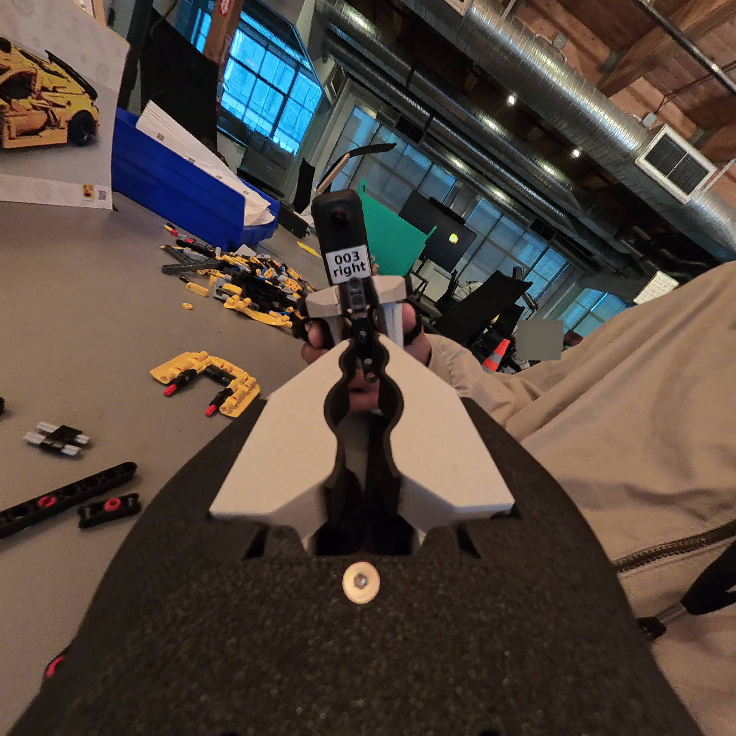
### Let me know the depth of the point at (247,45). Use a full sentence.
The point at (247,45) lies at roughly 495.5 centimeters from the camera.

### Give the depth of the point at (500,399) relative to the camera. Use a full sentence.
The point at (500,399) is at a depth of 37.2 centimeters.

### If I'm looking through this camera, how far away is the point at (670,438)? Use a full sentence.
From where the picture was taken, the point at (670,438) is about 23.4 centimeters away.

